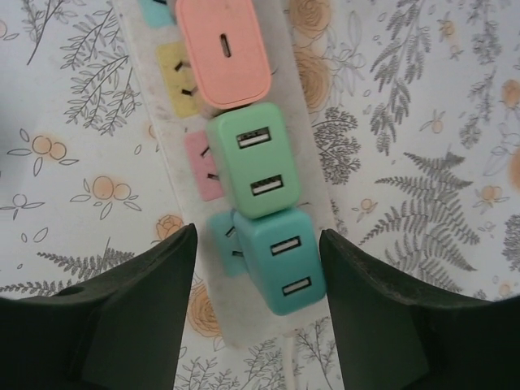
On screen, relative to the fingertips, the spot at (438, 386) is lower.
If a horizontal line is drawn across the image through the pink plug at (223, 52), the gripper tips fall below it.
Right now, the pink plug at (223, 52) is 0.079 m from the gripper tips.
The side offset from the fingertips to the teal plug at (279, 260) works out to 0.009 m right.
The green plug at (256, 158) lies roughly 0.046 m from the fingertips.
